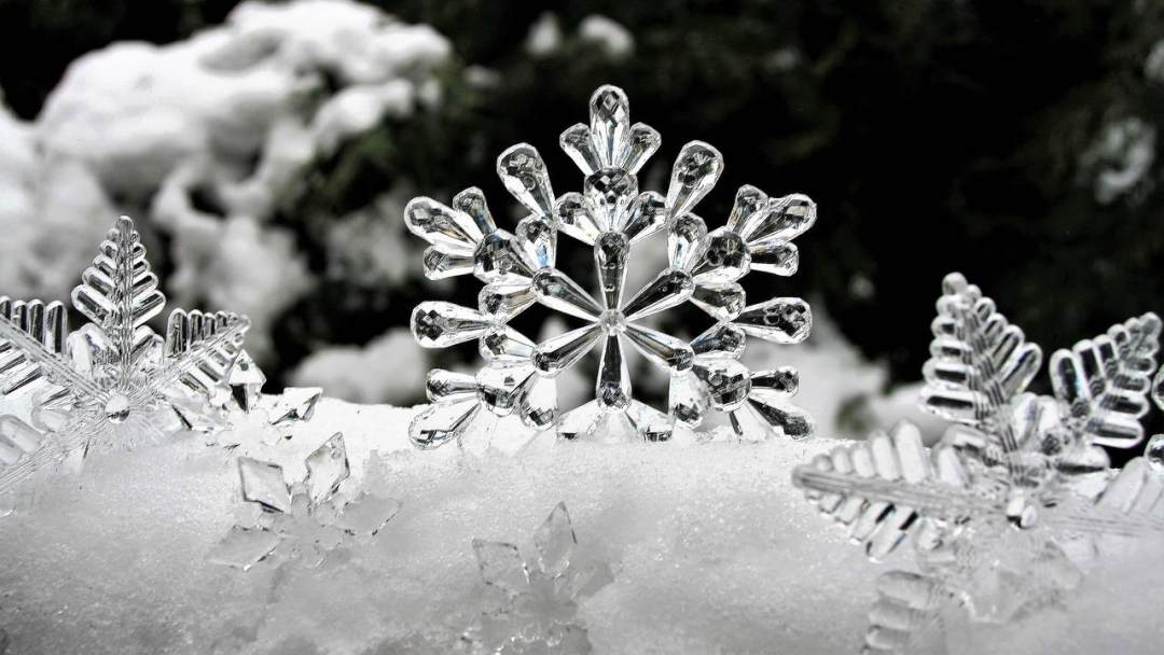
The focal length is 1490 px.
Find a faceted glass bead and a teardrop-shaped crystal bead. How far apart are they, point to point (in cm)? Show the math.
Faceted glass bead: pixel (447, 323), depth ≈ 35.9 cm
Teardrop-shaped crystal bead: pixel (610, 124), depth ≈ 35.9 cm
Offset in the image plane ≈ 6.2 cm
Depth offset = 35.9 - 35.9 = 0.0 cm
Total distance = sqrt(offset in the image plane^2 + depth offset^2) = sqrt(6.2^2 + 0.0^2) = 6.2 cm
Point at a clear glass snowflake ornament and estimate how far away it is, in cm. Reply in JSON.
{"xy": [611, 309], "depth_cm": 36.2}
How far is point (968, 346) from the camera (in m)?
0.310
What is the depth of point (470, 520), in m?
0.341
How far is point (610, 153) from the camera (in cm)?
36.0
